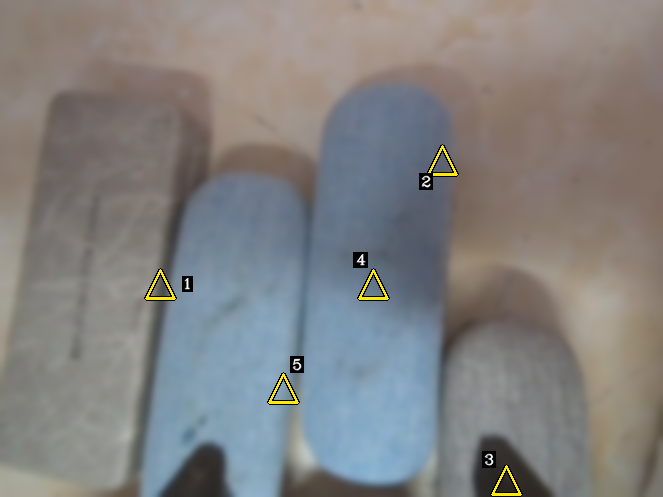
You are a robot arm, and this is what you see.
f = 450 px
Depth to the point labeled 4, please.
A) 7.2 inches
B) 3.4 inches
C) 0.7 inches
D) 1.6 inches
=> A) 7.2 inches
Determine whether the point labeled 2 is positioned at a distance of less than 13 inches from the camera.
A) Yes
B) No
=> A) Yes
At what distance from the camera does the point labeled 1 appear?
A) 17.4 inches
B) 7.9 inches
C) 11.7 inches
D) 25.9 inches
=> B) 7.9 inches
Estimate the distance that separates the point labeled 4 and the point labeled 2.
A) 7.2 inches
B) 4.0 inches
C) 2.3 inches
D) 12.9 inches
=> C) 2.3 inches
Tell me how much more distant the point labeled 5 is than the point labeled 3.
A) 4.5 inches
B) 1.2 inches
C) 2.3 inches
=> A) 4.5 inches
